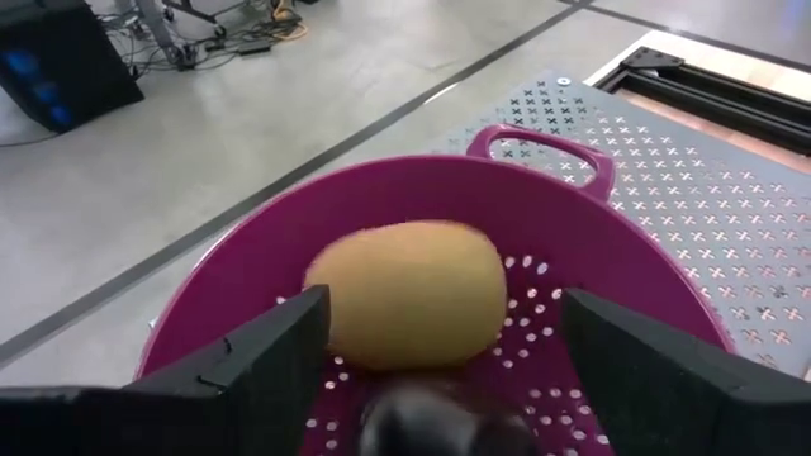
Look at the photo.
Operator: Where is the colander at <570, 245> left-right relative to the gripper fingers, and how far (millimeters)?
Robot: Right: 47mm.
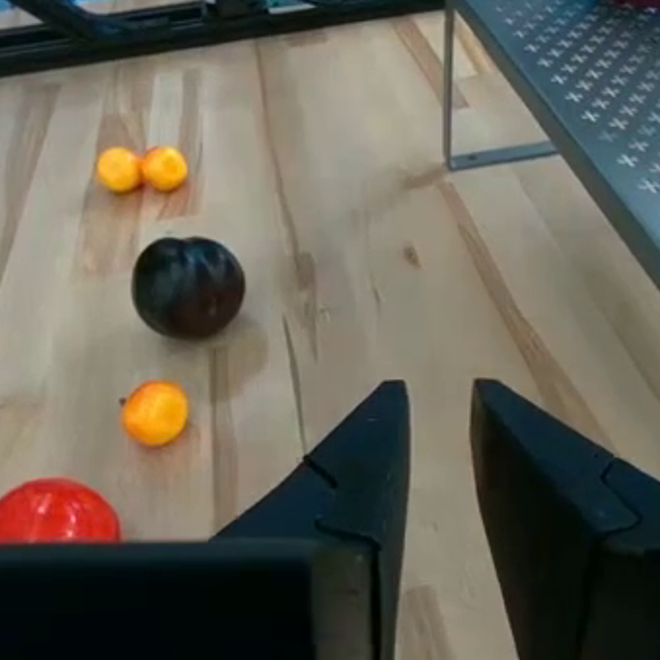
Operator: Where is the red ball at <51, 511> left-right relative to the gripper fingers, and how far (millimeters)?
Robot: Left: 145mm.
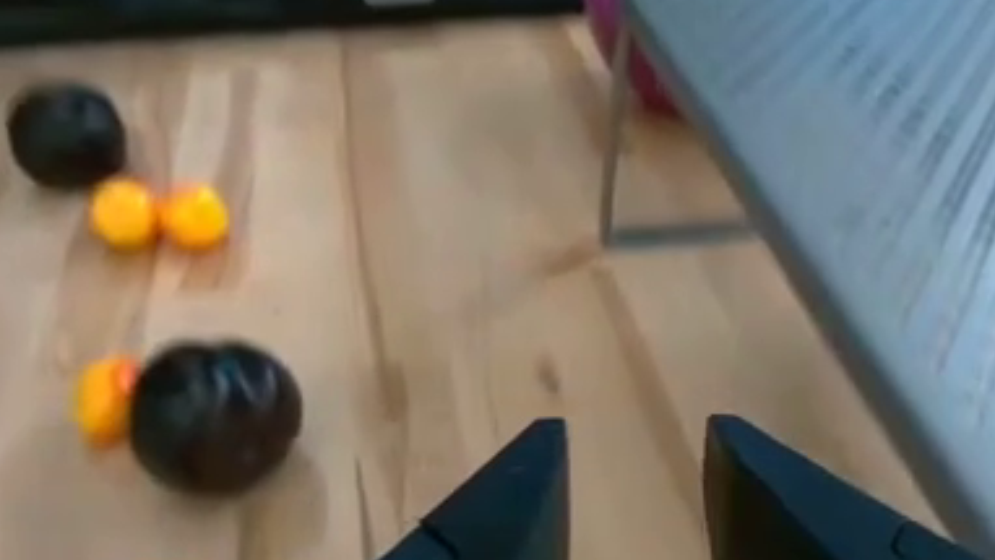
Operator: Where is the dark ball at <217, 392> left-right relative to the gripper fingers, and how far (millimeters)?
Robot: Left: 133mm.
